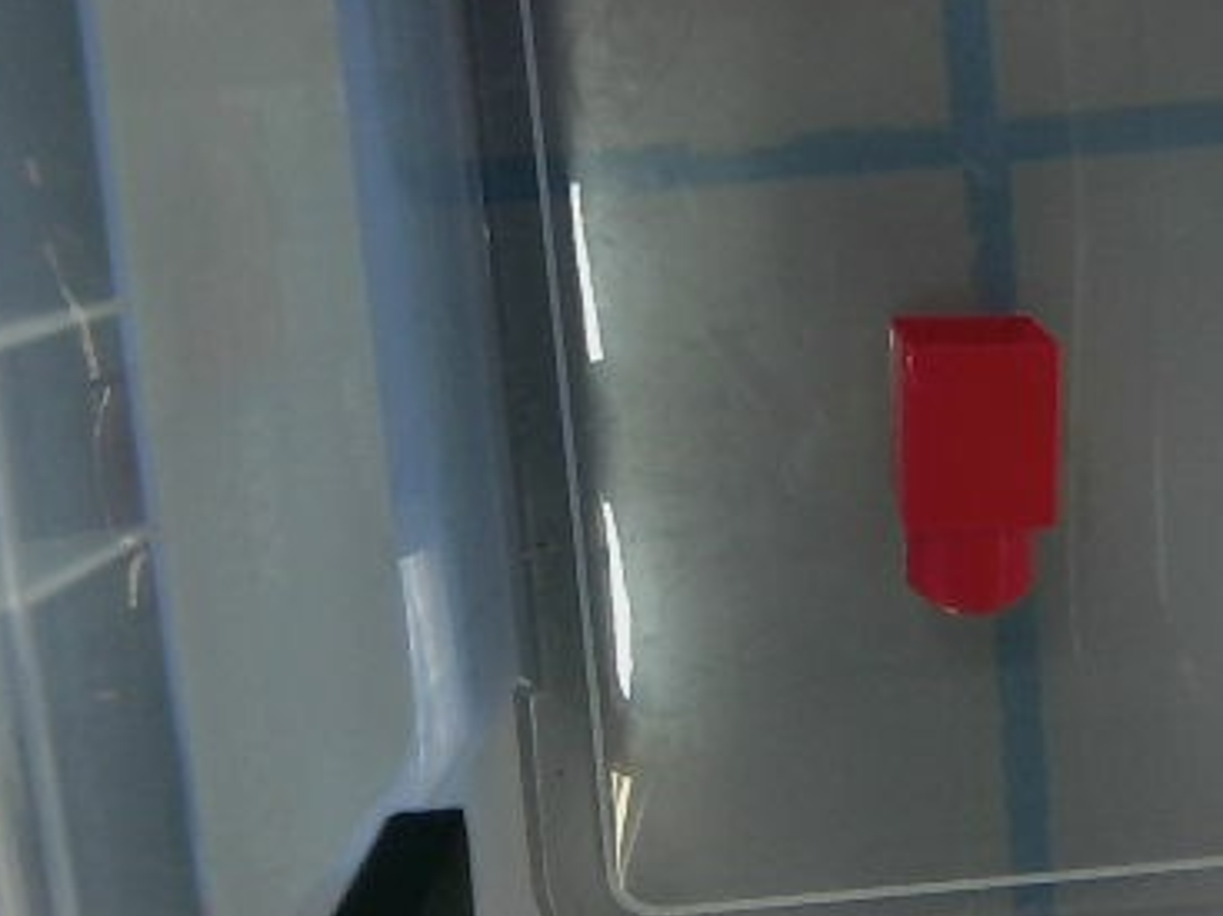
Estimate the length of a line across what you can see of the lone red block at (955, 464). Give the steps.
True size ≈ 3.2 cm
Edges: (898, 464), (1061, 464)
Apparent size = 1061 - 898 = 163 px
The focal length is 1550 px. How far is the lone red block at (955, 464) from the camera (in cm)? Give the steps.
Depth = focal length * true size / apparent size = 1550 * 3.2 / 163 = 30.4 cm
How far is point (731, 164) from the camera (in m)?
0.33
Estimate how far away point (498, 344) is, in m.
0.33
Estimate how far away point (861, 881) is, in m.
0.35
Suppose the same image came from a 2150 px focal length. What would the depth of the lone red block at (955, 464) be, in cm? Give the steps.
Depth = focal length * true size / apparent size = 2150 * 3.2 / 163 = 42.2 cm
